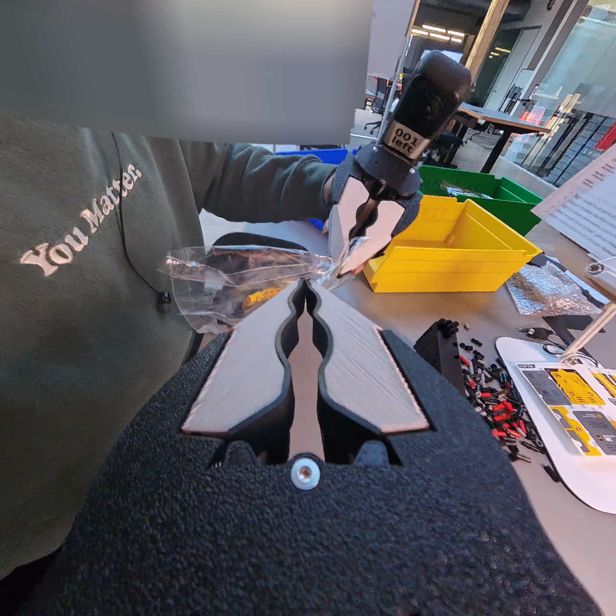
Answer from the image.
Input: In this image, which is closer: the spot at pixel 471,243 or the spot at pixel 363,419?
Options: the spot at pixel 471,243 | the spot at pixel 363,419
Output: the spot at pixel 363,419
Input: In this image, which is closer: the spot at pixel 158,611 or the spot at pixel 470,118?
Options: the spot at pixel 158,611 | the spot at pixel 470,118
Output: the spot at pixel 158,611
Input: In this image, which is closer: the spot at pixel 130,177 or the spot at pixel 207,154?
Options: the spot at pixel 207,154 | the spot at pixel 130,177
Output: the spot at pixel 130,177
Input: For the log: distance between the spot at pixel 158,611 and the spot at pixel 363,419?
Options: 22 mm | 48 mm | 33 mm | 15 mm
Output: 48 mm
Input: distance from camera to the spot at pixel 2,304?
Options: 205 mm | 66 mm | 97 mm | 141 mm
Output: 141 mm
Input: Could you tell me how far apart the spot at pixel 471,243 and the spot at pixel 470,118 really are?
Options: 1775 mm | 3333 mm
Output: 3333 mm
